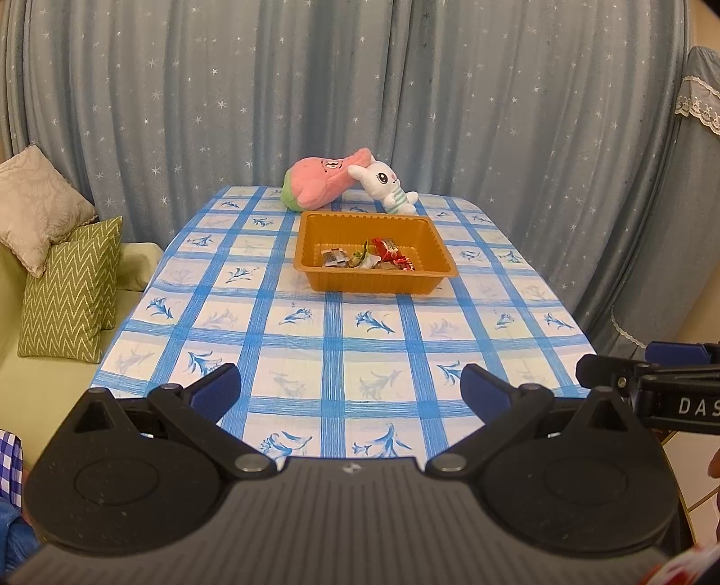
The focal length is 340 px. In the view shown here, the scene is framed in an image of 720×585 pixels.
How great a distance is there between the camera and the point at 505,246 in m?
0.767

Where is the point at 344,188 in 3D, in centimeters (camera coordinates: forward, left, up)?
(81.7, 1.6, 24.1)

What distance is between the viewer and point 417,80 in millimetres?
853

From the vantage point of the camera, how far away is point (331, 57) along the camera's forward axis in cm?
84.6

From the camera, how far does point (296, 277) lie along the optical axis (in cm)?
59.9

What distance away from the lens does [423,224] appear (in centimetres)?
68.0

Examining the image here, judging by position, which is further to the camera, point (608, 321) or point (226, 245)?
point (608, 321)

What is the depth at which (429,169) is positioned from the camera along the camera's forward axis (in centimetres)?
97.8

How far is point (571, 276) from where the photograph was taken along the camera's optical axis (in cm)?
122.6

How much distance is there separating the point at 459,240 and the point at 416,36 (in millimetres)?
625

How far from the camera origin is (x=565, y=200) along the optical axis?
1.107 m

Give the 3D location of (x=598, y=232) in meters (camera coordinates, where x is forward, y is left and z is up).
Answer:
(1.085, -1.009, 0.212)

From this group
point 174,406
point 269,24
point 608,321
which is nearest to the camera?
point 174,406

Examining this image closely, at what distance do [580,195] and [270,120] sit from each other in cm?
117.0

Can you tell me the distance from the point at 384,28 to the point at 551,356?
35.13 inches

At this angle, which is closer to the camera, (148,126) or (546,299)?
(546,299)

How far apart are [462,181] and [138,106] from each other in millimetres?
1115

